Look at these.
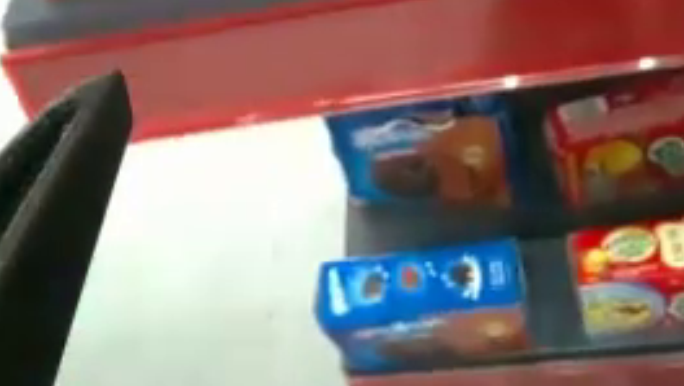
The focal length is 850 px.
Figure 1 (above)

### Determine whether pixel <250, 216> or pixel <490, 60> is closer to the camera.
pixel <490, 60>

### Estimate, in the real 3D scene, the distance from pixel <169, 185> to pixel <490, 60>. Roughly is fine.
4 ft

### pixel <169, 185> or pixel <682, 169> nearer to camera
pixel <682, 169>

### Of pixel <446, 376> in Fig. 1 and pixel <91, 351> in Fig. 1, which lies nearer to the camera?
pixel <446, 376> in Fig. 1

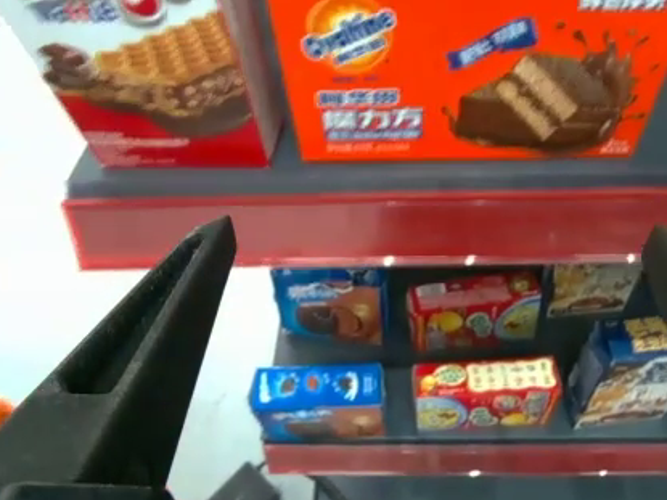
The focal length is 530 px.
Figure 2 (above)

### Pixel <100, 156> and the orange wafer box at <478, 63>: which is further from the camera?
pixel <100, 156>

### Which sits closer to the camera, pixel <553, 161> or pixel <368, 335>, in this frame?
pixel <553, 161>

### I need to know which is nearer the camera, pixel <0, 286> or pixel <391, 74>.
pixel <391, 74>

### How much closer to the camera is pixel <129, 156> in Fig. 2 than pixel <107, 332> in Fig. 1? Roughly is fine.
3 ft

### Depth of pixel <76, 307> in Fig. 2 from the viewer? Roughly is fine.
4 ft

